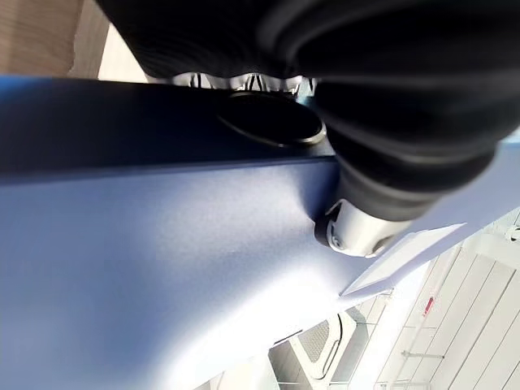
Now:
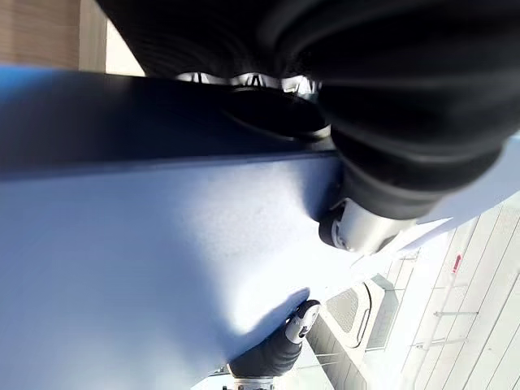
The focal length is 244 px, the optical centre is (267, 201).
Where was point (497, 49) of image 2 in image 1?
on the gripper
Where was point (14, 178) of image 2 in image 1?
on the gripper
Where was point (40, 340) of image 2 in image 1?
out of view
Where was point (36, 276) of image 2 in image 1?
out of view
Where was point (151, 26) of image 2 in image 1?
on the gripper
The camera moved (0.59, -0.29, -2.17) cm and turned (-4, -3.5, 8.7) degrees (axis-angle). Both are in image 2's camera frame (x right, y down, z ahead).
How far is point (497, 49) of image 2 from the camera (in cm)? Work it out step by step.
Match in image 1: it moves with the camera, so can't triangulate
Depth ≈ 4.0 cm
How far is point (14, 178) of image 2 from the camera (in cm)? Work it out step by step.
Match in image 1: it moves with the camera, so can't triangulate
Depth ≈ 4.5 cm
